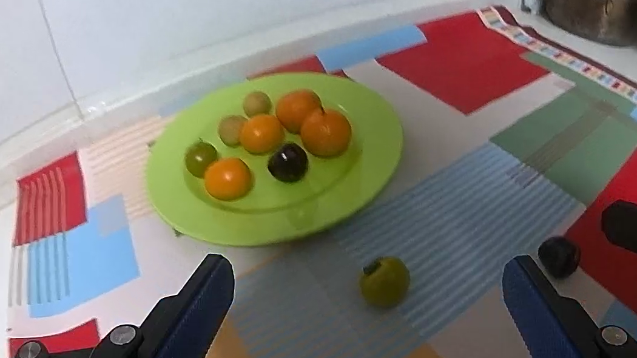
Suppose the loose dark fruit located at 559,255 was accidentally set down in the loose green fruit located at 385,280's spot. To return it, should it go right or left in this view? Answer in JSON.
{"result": "right"}
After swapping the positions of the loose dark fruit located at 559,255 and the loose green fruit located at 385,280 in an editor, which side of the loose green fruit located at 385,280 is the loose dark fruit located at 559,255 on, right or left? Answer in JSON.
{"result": "left"}
